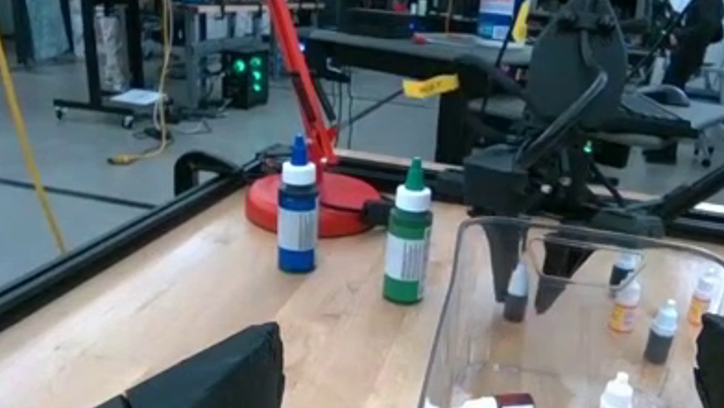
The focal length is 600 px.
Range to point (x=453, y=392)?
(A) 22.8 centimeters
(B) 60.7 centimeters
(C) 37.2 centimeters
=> C
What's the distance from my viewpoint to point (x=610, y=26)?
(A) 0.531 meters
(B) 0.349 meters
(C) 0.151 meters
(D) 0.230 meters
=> B
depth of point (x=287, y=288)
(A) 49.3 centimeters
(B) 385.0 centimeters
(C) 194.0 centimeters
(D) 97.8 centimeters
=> A
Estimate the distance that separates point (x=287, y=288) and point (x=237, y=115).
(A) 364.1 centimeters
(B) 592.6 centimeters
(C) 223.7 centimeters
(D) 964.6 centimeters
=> A
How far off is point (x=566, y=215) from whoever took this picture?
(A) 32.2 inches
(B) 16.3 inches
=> B
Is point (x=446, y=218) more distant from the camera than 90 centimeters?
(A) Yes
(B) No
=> B
